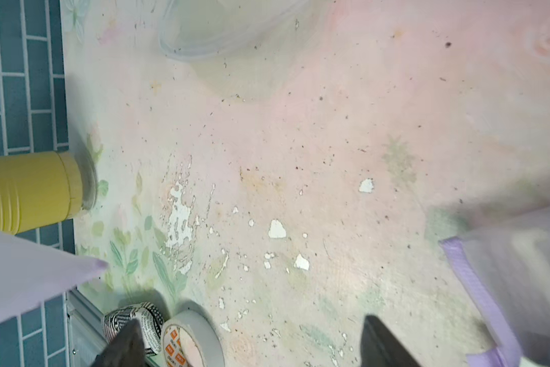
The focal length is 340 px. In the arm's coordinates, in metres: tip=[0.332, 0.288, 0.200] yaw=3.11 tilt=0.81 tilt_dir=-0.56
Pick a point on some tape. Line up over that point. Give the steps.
Tape: pixel (193, 361)
Where the gripper would land: (432, 198)
Error right in the picture ≈ -0.243 m
Error up in the picture ≈ -0.226 m
Picture right, in the arm's axes = (cos(yaw), sin(yaw)) = (cos(3.11), sin(3.11)) = (-1.000, 0.032)
Picture up, in the arm's axes = (-sin(yaw), cos(yaw)) = (-0.032, -1.000)
Move = error right · picture right + error up · picture up = -0.243 · (-1.000, 0.032) + (-0.226) · (-0.032, -1.000) = (0.250, 0.218) m
Target = tip + move = (0.332, 0.288) + (0.250, 0.218) = (0.582, 0.506) m
Length of the move = √(0.250² + 0.218²) = 0.332 m
Lined up to begin with (within 0.02 m)? 0.332 ≥ 0.02, so no
